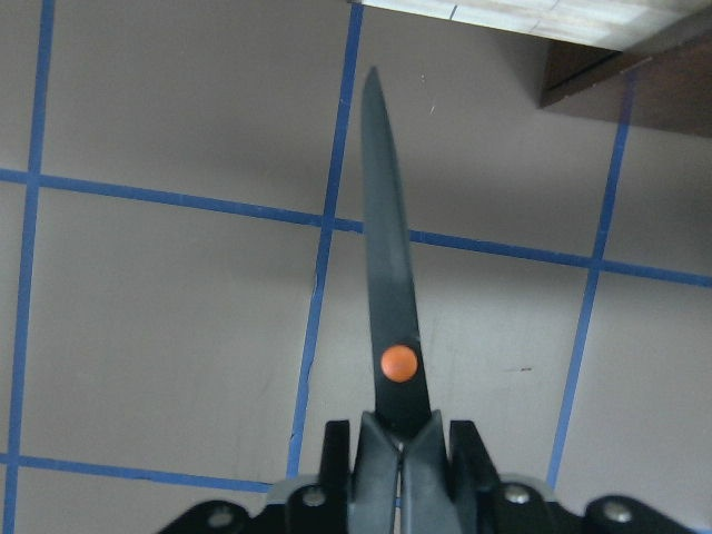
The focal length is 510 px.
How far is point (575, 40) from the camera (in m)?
0.311
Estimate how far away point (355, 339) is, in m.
0.450
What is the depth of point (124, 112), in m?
0.415
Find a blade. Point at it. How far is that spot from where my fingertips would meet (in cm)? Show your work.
Where the fingertips would meet: at (399, 453), depth ≈ 16.0 cm
Blade: at (402, 401), depth ≈ 14.8 cm
Ahead = object depth − fingertip depth = 14.8 − 16.0 = -1.2 cm
Right of the fingertips ≈ 0.0 cm
Down from the fingertips ≈ -2.0 cm
Total distance = √(ahead² + right² + down²) = √((-1.2)² + 0.0² + (-2.0)²) = 2.3 cm
